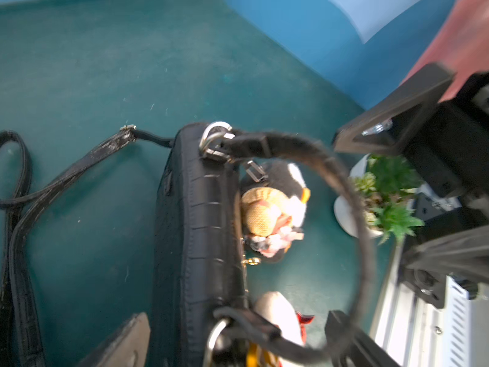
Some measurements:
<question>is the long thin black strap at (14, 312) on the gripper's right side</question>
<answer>no</answer>
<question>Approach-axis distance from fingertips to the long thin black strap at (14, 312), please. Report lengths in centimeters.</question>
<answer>4.5</answer>
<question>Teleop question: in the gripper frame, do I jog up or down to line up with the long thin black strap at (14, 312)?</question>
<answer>down</answer>
